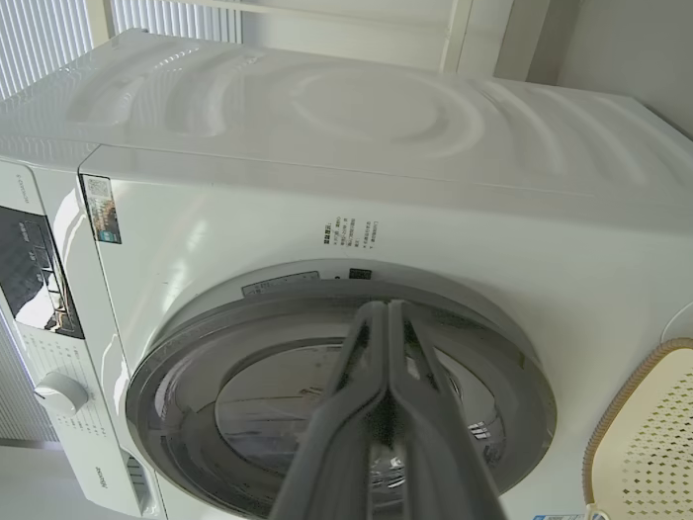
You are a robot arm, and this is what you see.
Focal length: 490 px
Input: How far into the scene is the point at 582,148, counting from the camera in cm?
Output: 53.0 centimeters
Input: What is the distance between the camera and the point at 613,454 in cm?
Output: 59.0 centimeters
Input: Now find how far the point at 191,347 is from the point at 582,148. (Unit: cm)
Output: 46.3 centimeters
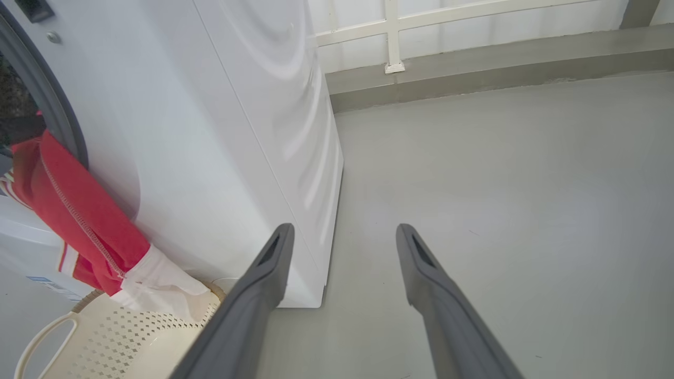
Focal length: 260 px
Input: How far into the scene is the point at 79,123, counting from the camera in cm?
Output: 22.6 centimeters
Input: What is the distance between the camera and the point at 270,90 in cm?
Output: 29.1 centimeters
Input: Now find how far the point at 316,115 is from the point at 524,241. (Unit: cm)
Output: 41.9 centimeters
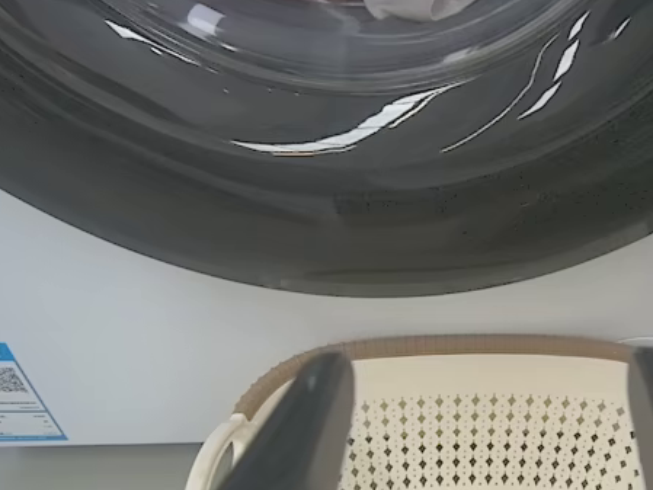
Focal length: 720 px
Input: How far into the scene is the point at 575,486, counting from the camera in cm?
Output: 47.1 centimeters
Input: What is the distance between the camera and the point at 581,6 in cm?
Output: 29.3 centimeters
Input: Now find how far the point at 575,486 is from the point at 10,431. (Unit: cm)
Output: 39.8 centimeters
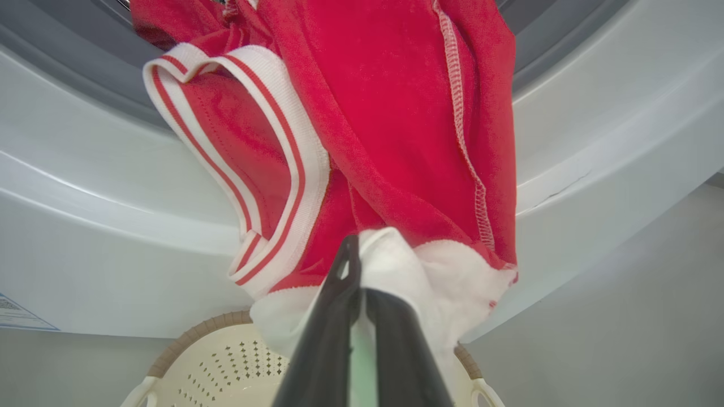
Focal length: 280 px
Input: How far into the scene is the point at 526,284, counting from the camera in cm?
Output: 23.8 centimeters
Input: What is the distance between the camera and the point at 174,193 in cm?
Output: 16.4 centimeters
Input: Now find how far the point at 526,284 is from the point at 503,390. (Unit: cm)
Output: 25.5 centimeters
